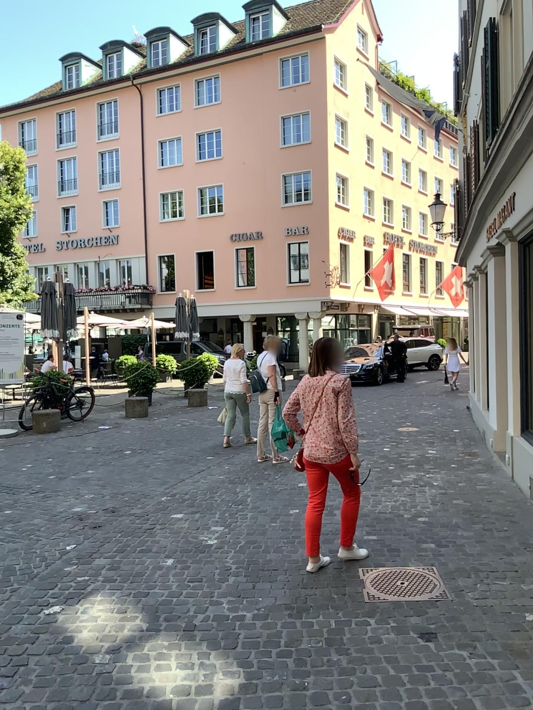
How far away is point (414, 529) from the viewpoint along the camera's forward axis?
15.4 feet

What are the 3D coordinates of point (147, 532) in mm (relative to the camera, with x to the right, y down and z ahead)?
(-1005, 1500, 4949)

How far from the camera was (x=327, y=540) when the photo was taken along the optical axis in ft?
14.9

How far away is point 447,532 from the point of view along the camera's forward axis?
462cm

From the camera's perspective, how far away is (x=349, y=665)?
2811 millimetres

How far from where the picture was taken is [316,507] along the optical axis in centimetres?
415

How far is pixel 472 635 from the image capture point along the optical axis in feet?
10.0

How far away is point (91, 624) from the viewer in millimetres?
3371

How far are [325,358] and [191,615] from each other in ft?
6.08

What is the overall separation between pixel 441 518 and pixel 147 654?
111 inches

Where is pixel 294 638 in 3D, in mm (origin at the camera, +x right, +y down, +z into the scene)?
(140, 1493, 3105)

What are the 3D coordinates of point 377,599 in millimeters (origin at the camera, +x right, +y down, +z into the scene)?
(653, 1463, 3523)

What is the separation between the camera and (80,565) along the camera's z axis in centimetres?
425

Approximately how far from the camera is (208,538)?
476 cm
